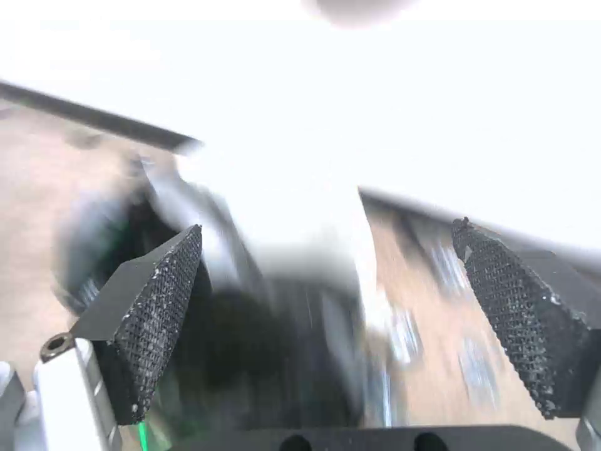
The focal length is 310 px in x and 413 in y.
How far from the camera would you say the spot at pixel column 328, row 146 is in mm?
The camera is separated from the spot at pixel column 328, row 146 by 650 millimetres.
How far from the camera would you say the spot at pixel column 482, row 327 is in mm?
The camera is separated from the spot at pixel column 482, row 327 by 506 millimetres.
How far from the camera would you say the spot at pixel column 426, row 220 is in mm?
The camera is separated from the spot at pixel column 426, row 220 by 630 millimetres.
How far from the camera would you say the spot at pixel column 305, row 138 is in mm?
The camera is separated from the spot at pixel column 305, row 138 by 658 millimetres.
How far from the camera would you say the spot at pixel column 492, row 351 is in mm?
The camera is separated from the spot at pixel column 492, row 351 by 483 millimetres.
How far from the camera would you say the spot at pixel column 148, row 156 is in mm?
The camera is separated from the spot at pixel column 148, row 156 by 773 millimetres.
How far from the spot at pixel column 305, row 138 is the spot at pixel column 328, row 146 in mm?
The actual distance between the spot at pixel column 328, row 146 and the spot at pixel column 305, row 138 is close to 53 millimetres.
